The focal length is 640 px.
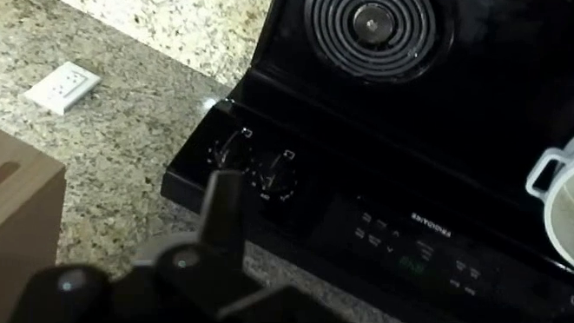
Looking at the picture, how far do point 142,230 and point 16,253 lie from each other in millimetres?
360

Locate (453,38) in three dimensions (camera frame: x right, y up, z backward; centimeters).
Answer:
(25.1, 18.6, -94.8)

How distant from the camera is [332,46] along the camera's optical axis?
3.336 feet

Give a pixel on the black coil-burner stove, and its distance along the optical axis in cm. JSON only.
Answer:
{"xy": [522, 48], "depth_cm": 92.1}

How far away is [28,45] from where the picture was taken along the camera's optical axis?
1118 mm

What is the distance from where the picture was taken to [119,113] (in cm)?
107.5

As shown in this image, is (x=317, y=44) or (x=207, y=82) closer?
(x=317, y=44)

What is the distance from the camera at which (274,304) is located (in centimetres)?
9.5

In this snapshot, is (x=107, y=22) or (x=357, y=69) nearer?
(x=357, y=69)

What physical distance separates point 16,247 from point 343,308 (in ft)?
1.64

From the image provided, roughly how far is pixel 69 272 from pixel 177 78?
1110 mm

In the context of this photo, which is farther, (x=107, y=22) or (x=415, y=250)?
(x=107, y=22)

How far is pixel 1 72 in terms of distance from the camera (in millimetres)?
1053

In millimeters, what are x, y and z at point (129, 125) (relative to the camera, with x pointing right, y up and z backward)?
(-261, 61, -1063)

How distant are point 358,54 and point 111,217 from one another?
0.45 m

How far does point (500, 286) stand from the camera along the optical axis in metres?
0.93

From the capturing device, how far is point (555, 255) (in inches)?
39.05

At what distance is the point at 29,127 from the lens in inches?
38.98
